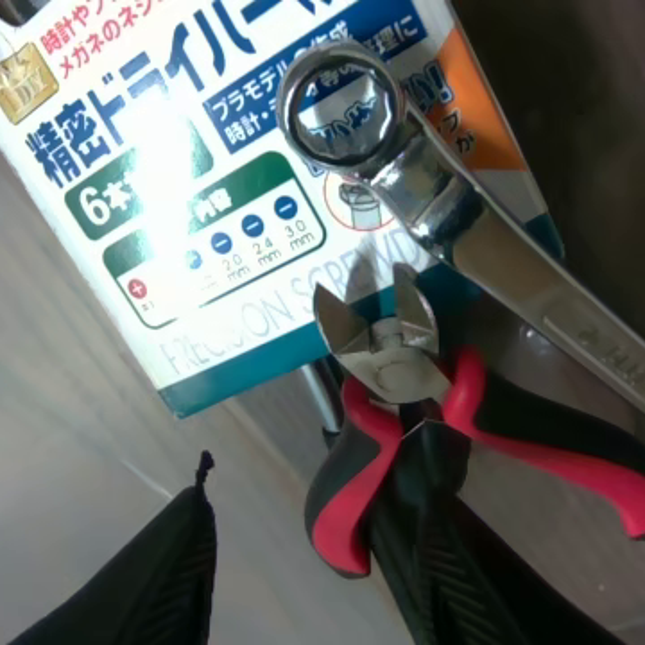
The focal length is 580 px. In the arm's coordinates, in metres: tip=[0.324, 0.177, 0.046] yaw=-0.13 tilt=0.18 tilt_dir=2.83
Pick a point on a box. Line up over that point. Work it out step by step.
Box: pixel (117, 90)
Spot straight below the gripper: (329, 466)
Error right in the picture ~ -0.033 m
Error up in the picture ~ 0.067 m
Picture right, in the arm's axes = (cos(yaw), sin(yaw)) = (cos(-0.13), sin(-0.13)) = (0.992, -0.130)
Picture up, in the arm's axes = (-sin(yaw), cos(yaw)) = (0.130, 0.992)
Move = error right * picture right + error up * picture up = -0.033 * (0.992, -0.130) + 0.067 * (0.130, 0.992) = (-0.024, 0.071) m
Goal = tip + move = (0.324, 0.177) + (-0.024, 0.071) = (0.300, 0.248) m
Length of the move = sqrt((-0.024)**2 + 0.071**2) = 0.075 m
Lined up to begin with (within 0.02 m)? 0.075 >= 0.02, so no
